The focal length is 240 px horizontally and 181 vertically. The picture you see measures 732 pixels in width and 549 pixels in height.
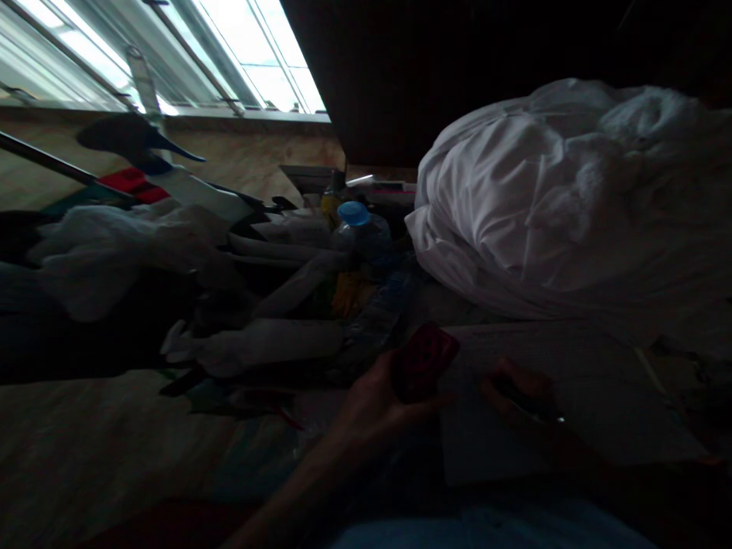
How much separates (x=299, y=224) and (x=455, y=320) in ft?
1.035

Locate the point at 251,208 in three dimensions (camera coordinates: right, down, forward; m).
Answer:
(-0.173, -0.144, 0.482)

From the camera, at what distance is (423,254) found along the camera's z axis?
324mm

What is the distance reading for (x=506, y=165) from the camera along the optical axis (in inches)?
7.20

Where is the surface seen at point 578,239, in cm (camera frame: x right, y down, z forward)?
(16.5, -3.7, 15.3)

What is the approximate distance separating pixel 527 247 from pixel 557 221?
0.034 meters

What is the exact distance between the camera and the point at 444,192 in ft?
0.879

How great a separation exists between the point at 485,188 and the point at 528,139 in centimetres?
7.2

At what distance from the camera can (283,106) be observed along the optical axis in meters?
5.557

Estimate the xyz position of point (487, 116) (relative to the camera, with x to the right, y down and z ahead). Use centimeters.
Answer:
(14.4, -25.6, 26.7)

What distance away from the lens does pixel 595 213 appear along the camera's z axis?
14.1 cm

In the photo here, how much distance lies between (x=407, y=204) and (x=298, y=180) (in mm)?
191

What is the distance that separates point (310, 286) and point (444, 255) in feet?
0.721

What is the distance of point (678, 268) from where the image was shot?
0.143 metres

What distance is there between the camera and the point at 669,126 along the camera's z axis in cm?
12.0

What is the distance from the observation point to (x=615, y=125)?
0.519 ft

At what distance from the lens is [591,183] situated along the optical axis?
0.136 m

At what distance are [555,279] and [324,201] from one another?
34.6 cm
